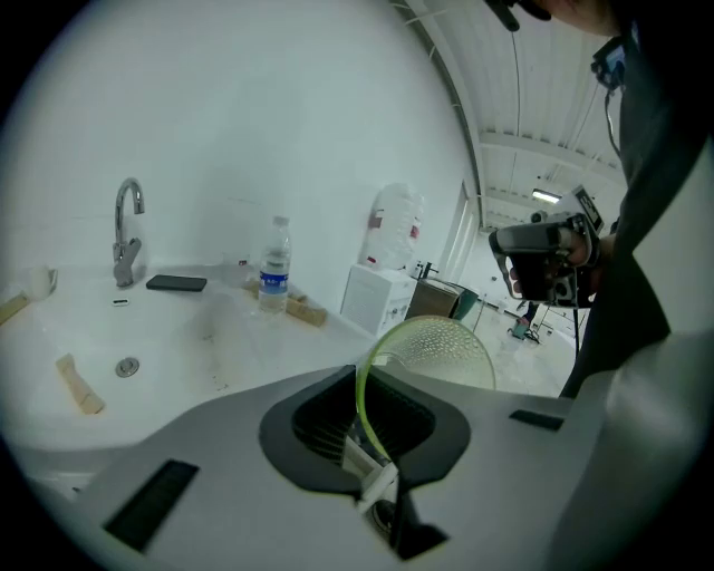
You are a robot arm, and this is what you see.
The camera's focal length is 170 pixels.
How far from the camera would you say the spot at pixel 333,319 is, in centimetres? It's 40.5cm away.
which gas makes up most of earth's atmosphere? nitrogen
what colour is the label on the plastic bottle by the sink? blue and white
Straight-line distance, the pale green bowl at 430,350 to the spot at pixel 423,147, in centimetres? The distance is about 149.2cm.
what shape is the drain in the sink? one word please round
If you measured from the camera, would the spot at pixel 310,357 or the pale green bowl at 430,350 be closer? That would be the pale green bowl at 430,350.
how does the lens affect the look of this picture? it's a wide fisheye view that bends straight lines and leaves the corners dark.
